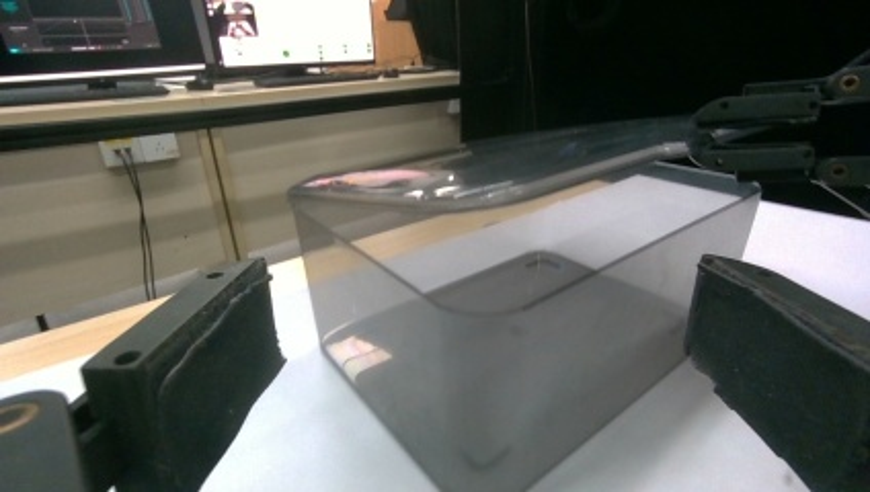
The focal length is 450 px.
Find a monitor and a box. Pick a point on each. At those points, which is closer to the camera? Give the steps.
Monitor: pixel (269, 35), depth ≈ 154.4 cm
Box: pixel (503, 253), depth ≈ 39.8 cm
Compare the depths: 39.8 < 154.4
Closer: box
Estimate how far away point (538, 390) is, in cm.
16.9
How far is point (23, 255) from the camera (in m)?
1.075
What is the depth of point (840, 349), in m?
0.062
